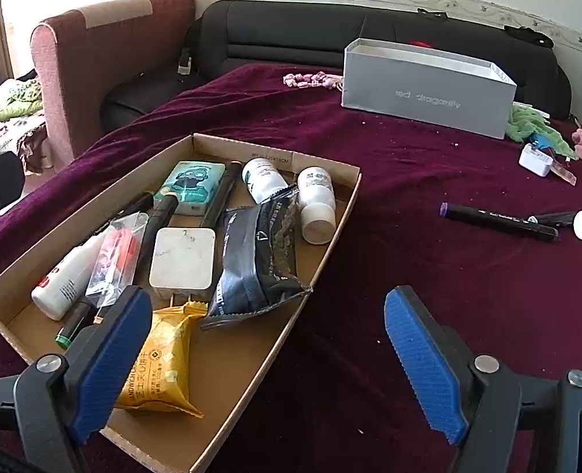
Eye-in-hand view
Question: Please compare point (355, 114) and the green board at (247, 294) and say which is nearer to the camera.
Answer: No green board in view

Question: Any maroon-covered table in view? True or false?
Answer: True

